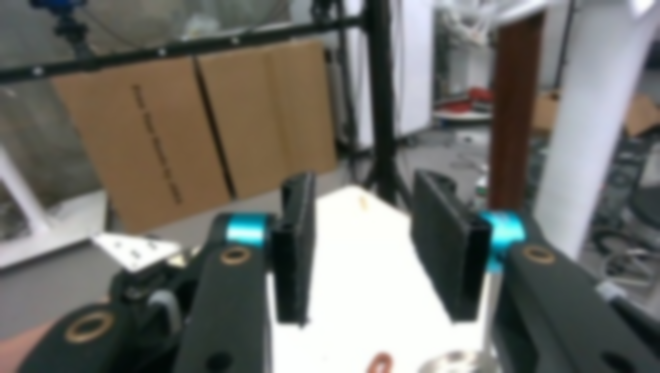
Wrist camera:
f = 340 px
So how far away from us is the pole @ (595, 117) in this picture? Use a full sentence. Measured from the camera, the pole @ (595, 117) is 0.4 ft away.
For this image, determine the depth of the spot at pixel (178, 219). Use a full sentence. Judging by eye, the spot at pixel (178, 219) is 6.9 ft from the camera.
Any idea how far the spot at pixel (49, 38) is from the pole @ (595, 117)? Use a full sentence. The distance of the spot at pixel (49, 38) from the pole @ (595, 117) is about 9.5 ft.
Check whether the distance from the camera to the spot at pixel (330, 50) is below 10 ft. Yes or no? Yes
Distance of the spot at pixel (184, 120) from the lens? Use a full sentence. From the lens, the spot at pixel (184, 120) is about 6.3 ft away.
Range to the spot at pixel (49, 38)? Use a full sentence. The camera is separated from the spot at pixel (49, 38) by 7.0 ft.
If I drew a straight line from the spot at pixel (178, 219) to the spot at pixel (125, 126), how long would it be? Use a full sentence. The straight-line distance between the spot at pixel (178, 219) and the spot at pixel (125, 126) is 2.1 ft.
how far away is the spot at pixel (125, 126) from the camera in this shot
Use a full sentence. The depth of the spot at pixel (125, 126) is 5.8 ft.
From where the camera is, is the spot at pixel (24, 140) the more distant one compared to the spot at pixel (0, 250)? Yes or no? Yes
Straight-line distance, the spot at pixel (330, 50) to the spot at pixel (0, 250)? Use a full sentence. A string stretched from the spot at pixel (330, 50) to the spot at pixel (0, 250) would measure 7.6 ft.
